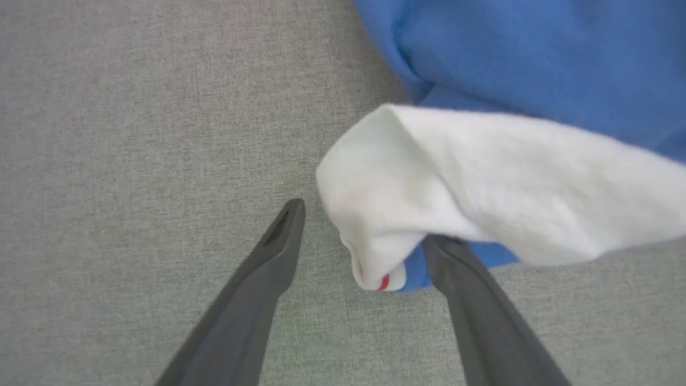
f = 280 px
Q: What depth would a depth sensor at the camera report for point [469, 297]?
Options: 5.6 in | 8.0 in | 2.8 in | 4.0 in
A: 2.8 in
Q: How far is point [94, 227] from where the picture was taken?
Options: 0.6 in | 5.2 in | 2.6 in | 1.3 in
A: 5.2 in
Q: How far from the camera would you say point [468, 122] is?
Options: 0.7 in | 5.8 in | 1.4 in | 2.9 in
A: 2.9 in
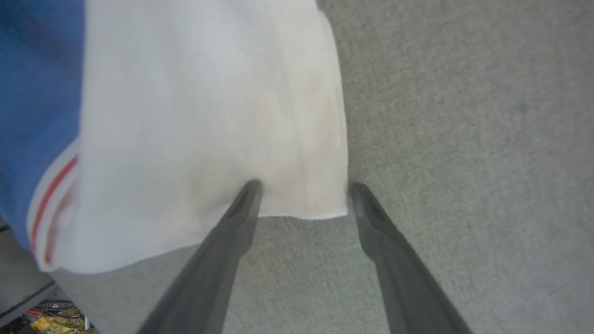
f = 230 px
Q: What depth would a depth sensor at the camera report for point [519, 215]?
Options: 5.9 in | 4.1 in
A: 4.1 in
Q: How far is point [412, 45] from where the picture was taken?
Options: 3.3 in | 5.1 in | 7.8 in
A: 3.3 in
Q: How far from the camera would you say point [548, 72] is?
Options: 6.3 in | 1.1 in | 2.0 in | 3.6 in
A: 3.6 in
